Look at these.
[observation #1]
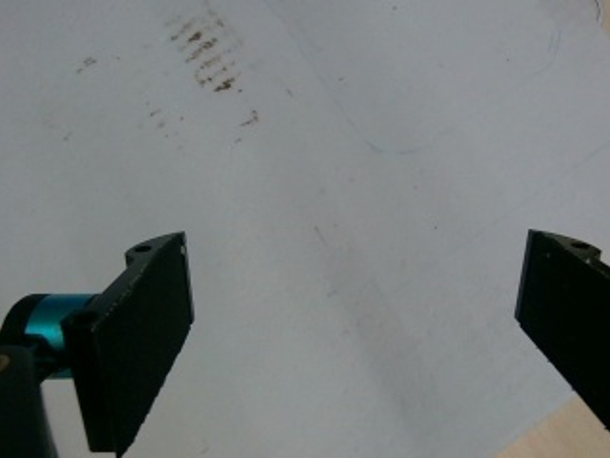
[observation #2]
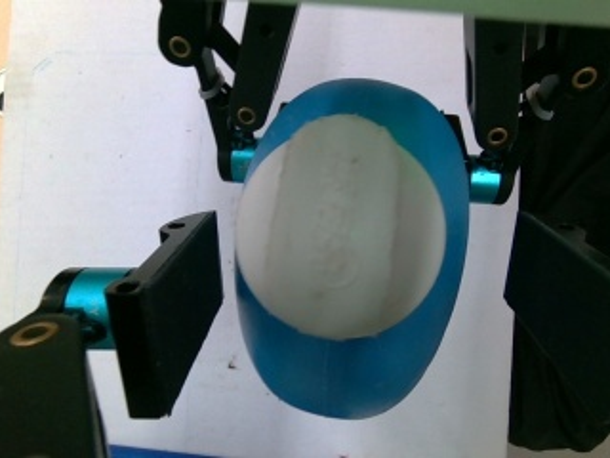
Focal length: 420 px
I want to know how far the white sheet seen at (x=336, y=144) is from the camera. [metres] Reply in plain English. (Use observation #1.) The depth is 0.296 metres.
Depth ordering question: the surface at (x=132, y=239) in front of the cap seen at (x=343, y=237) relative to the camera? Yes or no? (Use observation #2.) no
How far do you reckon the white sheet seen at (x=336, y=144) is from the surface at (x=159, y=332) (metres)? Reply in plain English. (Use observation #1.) Roughly 0.233 metres.
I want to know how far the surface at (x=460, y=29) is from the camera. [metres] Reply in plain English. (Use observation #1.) I'd estimate 0.309 metres.
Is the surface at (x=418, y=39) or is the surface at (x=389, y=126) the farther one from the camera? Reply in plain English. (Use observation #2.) I think the surface at (x=418, y=39).
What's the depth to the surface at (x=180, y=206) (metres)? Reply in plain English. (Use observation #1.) Estimated at 0.290 metres.
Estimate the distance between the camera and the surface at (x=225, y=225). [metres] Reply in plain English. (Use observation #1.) Roughly 0.288 metres.
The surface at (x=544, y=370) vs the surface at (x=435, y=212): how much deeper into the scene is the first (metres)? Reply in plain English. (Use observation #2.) The surface at (x=544, y=370) sits 0.313 metres further back.
